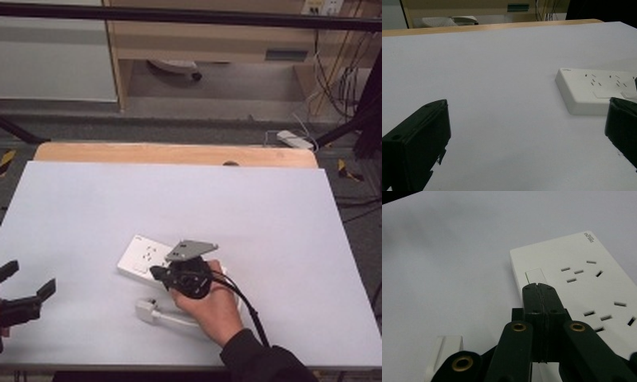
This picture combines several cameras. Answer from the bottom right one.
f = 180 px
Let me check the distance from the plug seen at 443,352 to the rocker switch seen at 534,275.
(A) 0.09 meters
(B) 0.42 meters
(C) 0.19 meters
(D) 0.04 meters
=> A
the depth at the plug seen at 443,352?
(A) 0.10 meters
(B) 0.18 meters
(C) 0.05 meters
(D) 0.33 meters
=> A
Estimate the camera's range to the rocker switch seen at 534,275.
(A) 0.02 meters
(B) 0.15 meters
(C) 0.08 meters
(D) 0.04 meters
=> B
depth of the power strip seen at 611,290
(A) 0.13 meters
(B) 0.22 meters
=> A
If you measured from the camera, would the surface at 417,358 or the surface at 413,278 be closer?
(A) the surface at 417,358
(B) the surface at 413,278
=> A
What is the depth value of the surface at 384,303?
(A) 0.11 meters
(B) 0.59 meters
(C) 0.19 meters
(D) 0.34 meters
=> C
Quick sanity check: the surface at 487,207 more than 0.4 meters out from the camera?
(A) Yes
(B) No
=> B
